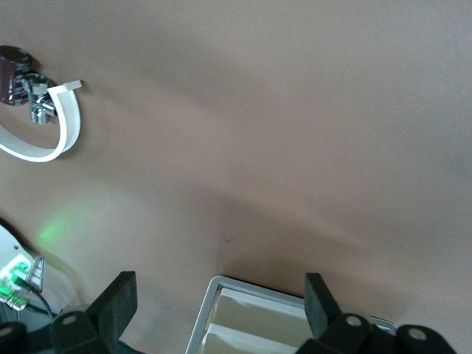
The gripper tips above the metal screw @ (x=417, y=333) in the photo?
Yes.
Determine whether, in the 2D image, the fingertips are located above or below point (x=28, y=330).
Above.
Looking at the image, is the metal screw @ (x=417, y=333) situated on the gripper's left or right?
Right.
